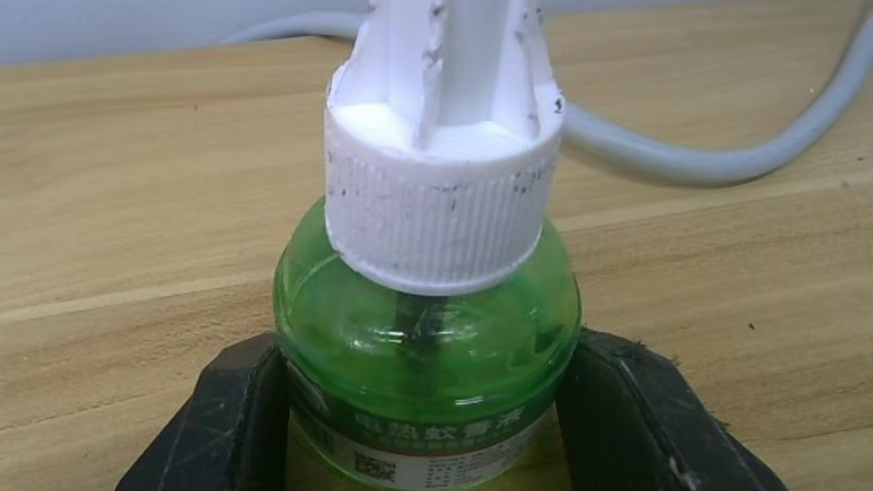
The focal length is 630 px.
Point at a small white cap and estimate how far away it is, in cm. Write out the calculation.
Location: (444, 112)
Endpoints: (326, 107), (563, 107)
Size in the image = 563 - 326 = 237 px
Actual size ≈ 2.3 cm
Distance from the camera = focal length · actual size / size in the image = 630 · 2.3 / 237 = 6.1 cm
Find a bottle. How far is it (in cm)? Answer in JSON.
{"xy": [427, 296], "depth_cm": 7.0}
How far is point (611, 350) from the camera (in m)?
0.080
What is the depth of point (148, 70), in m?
0.184
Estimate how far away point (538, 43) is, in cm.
5.9
